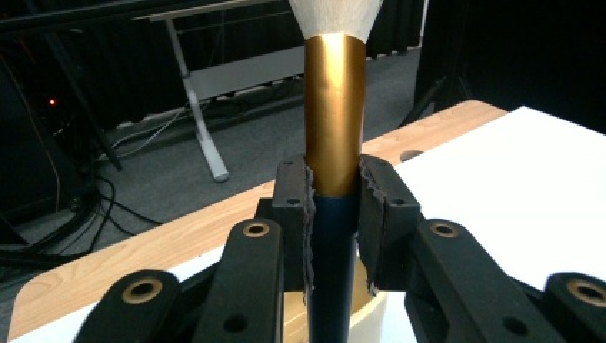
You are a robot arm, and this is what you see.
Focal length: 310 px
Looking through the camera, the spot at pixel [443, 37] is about 52.1 inches away.
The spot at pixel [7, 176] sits 45.2 inches from the camera.
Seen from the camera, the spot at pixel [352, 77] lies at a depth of 3.5 inches.
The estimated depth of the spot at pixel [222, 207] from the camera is 17.4 inches.
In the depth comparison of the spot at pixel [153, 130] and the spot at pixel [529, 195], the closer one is the spot at pixel [529, 195].
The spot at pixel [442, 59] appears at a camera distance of 54.5 inches.
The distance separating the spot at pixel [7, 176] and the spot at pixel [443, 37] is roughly 71.3 inches.
